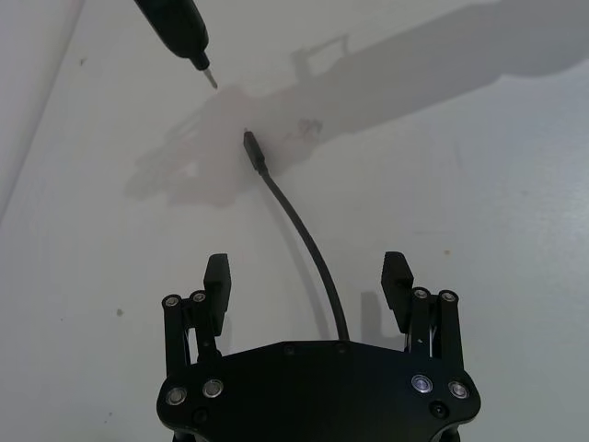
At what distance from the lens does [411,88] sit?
24.2cm

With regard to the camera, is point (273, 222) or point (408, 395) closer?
point (408, 395)

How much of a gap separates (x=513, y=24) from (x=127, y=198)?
304 millimetres

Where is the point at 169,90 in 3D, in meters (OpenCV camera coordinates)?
(-0.108, -0.114, 0.313)

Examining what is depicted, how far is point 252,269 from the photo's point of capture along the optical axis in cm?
22.1

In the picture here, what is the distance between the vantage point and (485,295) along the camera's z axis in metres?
0.18

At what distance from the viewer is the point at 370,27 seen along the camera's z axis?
27.7 centimetres

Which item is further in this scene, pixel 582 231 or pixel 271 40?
pixel 271 40

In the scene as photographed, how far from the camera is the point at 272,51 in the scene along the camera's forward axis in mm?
294

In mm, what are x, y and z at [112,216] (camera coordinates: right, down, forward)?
(-141, -4, 281)

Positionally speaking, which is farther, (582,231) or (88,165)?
(88,165)

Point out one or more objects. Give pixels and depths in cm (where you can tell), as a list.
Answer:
- small slim plug [250, 148]: 25.2 cm
- data cable [287, 202]
- white table [497, 212]: 19.3 cm

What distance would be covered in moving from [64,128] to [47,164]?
0.130 ft

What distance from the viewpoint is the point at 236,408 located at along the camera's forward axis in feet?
0.31

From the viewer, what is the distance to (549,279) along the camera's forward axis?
0.17 meters

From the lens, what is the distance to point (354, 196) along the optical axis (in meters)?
0.22

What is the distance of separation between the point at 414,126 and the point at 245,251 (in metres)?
0.13

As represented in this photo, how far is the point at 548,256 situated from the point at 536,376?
0.06 metres
